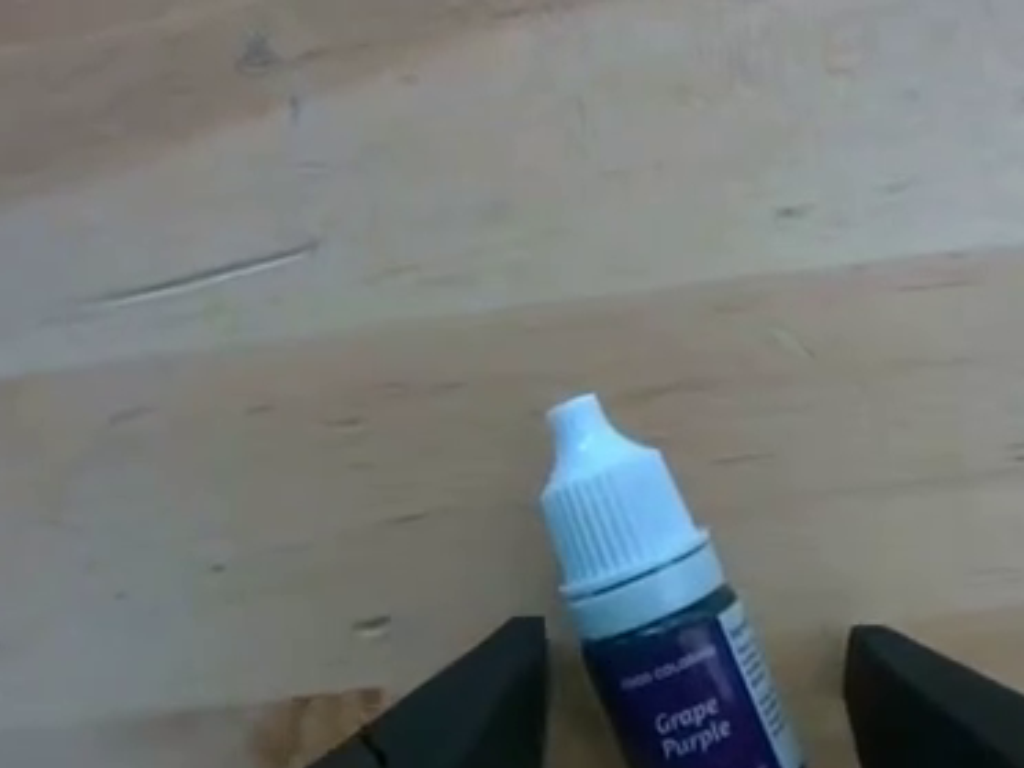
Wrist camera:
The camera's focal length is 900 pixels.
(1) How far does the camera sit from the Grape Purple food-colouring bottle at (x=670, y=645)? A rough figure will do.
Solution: Approximately 0.09 m.
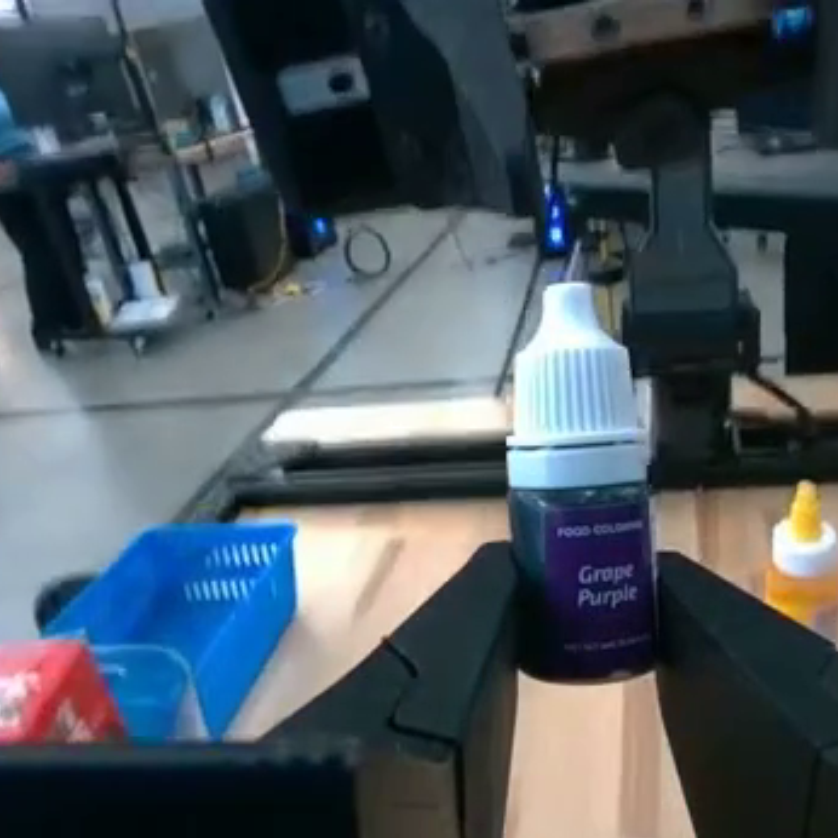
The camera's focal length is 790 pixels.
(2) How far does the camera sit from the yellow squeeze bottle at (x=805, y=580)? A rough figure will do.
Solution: Approximately 0.35 m.
